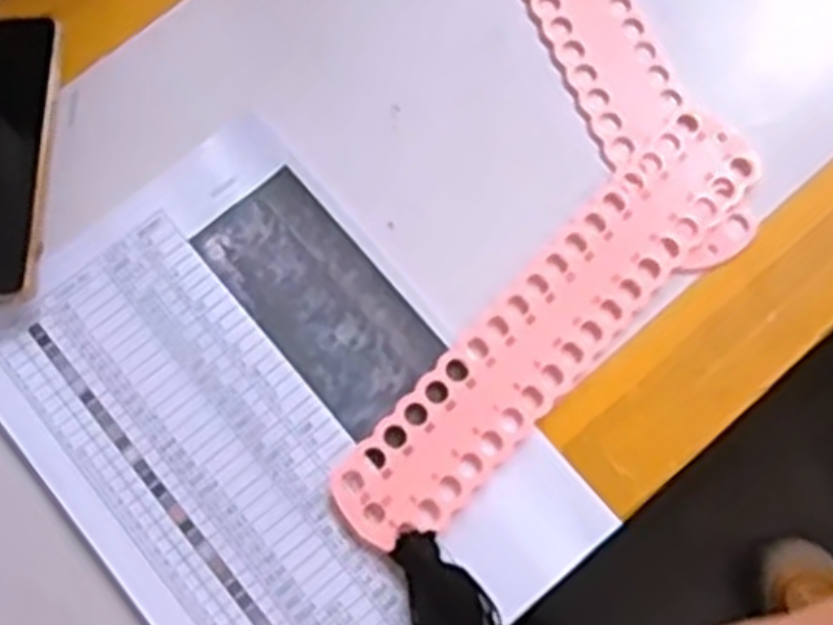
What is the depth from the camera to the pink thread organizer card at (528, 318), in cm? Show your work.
Edge pixels: (344, 527), (745, 148)
Actual size parallel to the image plane: about 28.7 cm
Size in the image = sqrt((745 - 344)^2 + (527 - 148)^2) = 552 px
Focal length: about 1050 px
Distance = focal length * actual size / size in the image = 1050 * 28.7 / 552 = 54.6 cm
